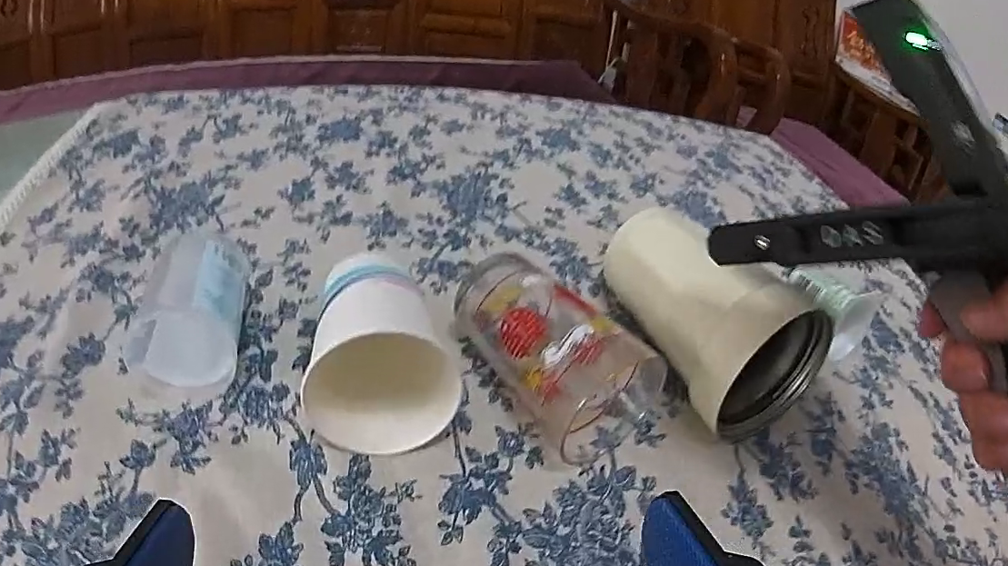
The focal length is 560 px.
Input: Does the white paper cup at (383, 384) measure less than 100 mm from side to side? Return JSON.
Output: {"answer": true}
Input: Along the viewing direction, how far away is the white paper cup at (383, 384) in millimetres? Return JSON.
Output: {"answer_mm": 243}
